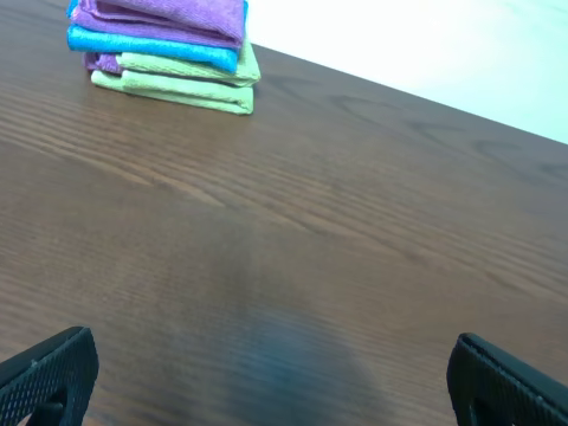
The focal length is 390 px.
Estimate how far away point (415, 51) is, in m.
0.574
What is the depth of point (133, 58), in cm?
36.4
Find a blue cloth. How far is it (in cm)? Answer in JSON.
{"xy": [86, 40], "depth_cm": 35.1}
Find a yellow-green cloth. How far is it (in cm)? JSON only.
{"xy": [142, 63], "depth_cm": 36.8}
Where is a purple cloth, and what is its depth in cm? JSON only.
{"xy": [189, 21], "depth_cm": 35.2}
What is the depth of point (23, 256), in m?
0.247
